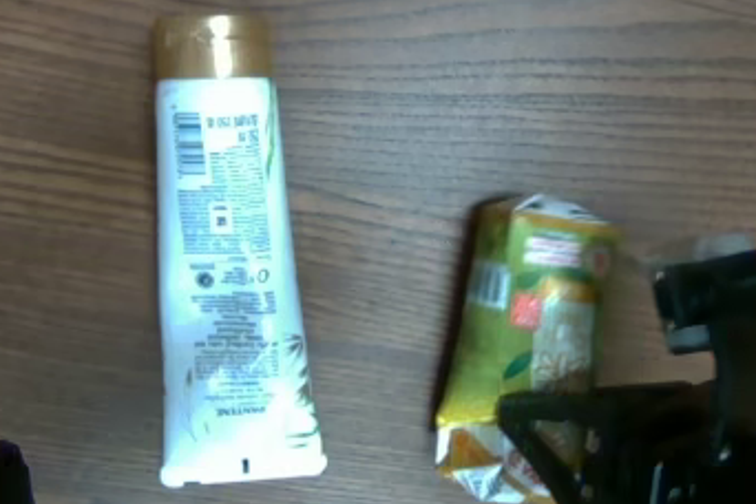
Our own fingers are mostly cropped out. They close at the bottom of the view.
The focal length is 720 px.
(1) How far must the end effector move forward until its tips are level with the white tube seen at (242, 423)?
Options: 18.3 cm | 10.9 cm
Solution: 18.3 cm
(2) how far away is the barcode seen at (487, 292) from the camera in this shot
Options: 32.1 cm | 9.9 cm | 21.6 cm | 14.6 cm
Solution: 32.1 cm
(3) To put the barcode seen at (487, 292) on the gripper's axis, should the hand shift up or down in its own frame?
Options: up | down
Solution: down
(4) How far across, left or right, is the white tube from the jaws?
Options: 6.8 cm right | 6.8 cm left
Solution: 6.8 cm left
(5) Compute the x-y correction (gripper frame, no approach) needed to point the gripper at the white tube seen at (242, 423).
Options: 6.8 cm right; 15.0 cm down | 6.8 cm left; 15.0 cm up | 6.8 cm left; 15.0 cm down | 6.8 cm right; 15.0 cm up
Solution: 6.8 cm left; 15.0 cm down
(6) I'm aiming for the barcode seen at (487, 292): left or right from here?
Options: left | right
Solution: right
